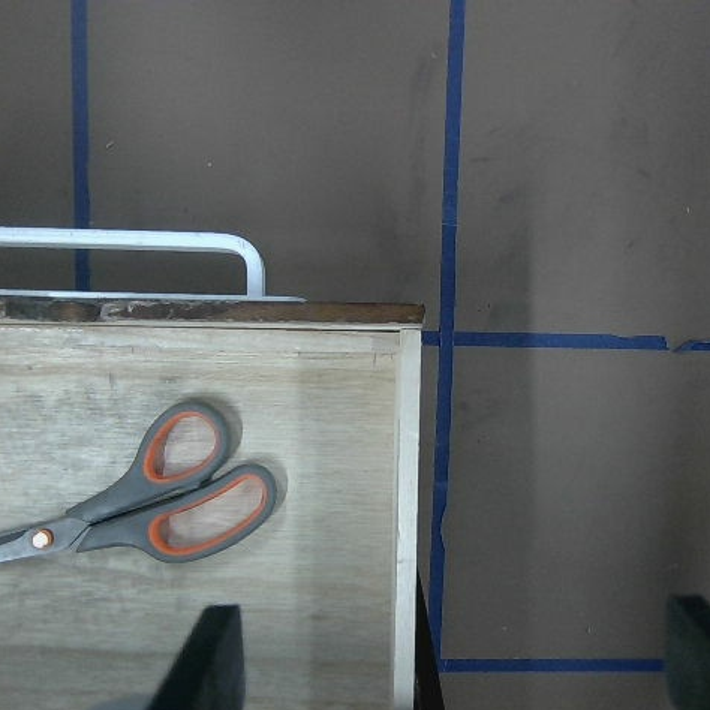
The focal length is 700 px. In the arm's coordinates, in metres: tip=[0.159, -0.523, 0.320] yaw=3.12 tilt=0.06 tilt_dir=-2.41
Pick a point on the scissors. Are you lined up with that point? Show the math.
Scissors: at (129, 516)
Spot straight below the gripper: (410, 464)
Offset right in the image ≈ -0.142 m
Offset up in the image ≈ -0.030 m
Image right, in the arm's axes = (cos(yaw), sin(yaw)) = (cos(3.12), sin(3.12)) = (-1.000, 0.022)
Image up, in the arm's axes = (-sin(yaw), cos(yaw)) = (-0.022, -1.000)
Move = offset right × image right + offset up × image up = -0.142 × (-1.000, 0.022) + (-0.030) × (-0.022, -1.000) = (0.143, 0.027) m
New position = tip + move = (0.159, -0.523) + (0.143, 0.027) = (0.302, -0.496) m
Length of the move = √(0.143² + 0.027²) = 0.146 m
Lined up (within 0.02 m)? 0.146 ≥ 0.02, so no
